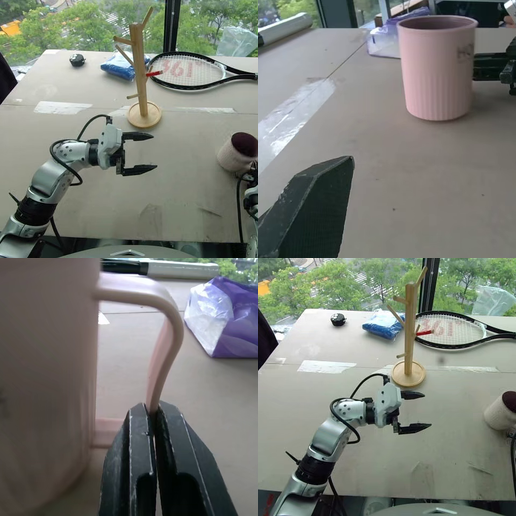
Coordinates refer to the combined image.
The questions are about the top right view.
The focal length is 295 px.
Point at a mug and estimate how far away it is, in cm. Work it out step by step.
Pixel: (436, 65)
Opposite edges: (402, 68), (472, 68)
Size in the image = 472 − 402 = 70 px
Actual size ≈ 7.3 cm
Depth = focal length × actual size / size in the image = 295 × 7.3 / 70 = 30.8 cm
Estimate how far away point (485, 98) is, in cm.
36.0
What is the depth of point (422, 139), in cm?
29.5
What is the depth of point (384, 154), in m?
0.279
